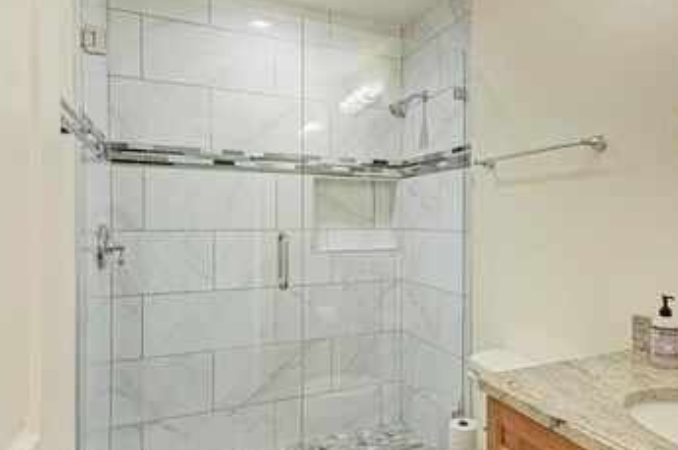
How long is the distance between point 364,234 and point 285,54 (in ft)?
3.56

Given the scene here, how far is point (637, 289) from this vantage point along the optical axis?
136 cm

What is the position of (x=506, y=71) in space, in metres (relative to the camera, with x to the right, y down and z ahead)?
(0.69, -0.63, 1.98)

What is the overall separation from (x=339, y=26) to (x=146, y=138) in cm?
117

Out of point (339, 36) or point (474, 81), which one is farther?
point (339, 36)

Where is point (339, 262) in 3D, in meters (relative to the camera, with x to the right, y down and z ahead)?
(0.03, 0.21, 2.92)

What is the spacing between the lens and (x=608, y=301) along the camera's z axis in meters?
1.46

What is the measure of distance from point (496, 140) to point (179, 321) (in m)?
1.77

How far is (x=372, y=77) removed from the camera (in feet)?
9.59

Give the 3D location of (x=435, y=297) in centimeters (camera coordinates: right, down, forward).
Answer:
(52, 38, 261)

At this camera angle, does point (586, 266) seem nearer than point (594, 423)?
No

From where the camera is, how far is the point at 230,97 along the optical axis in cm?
272

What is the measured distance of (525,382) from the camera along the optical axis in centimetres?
113

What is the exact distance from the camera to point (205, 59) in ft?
8.74

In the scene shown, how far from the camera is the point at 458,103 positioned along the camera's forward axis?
2.36m

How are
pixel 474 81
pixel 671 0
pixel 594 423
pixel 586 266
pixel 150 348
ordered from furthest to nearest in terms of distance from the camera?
pixel 150 348, pixel 474 81, pixel 586 266, pixel 671 0, pixel 594 423

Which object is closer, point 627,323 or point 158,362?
point 627,323

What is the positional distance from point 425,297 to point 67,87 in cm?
185

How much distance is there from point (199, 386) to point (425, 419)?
1.17m

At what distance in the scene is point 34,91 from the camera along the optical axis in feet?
2.24

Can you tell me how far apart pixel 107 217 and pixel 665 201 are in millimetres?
2186

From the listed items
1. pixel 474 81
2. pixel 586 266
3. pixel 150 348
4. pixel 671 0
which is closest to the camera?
pixel 671 0

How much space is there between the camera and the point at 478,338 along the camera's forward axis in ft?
7.13
